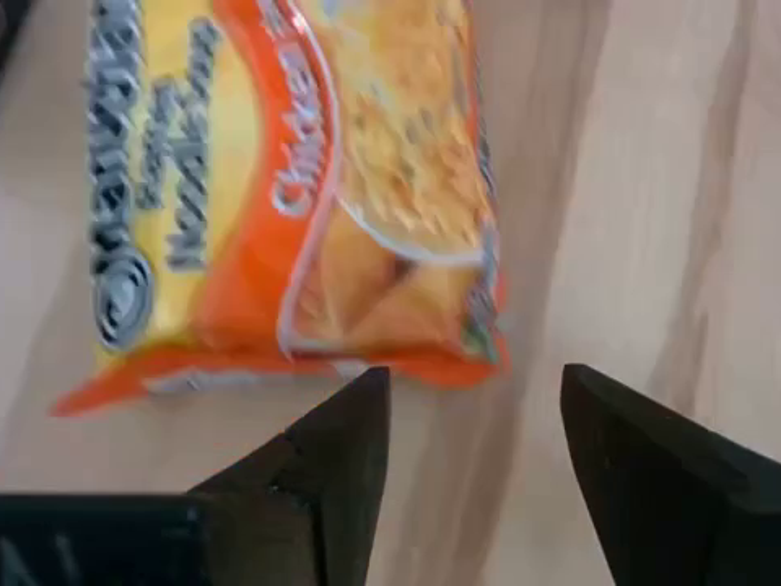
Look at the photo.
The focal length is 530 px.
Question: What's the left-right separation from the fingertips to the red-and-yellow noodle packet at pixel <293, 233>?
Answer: It's 1.6 in left.

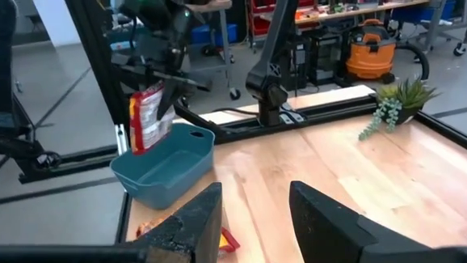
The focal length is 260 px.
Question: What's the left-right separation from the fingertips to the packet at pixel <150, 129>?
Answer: It's 5.7 in left.

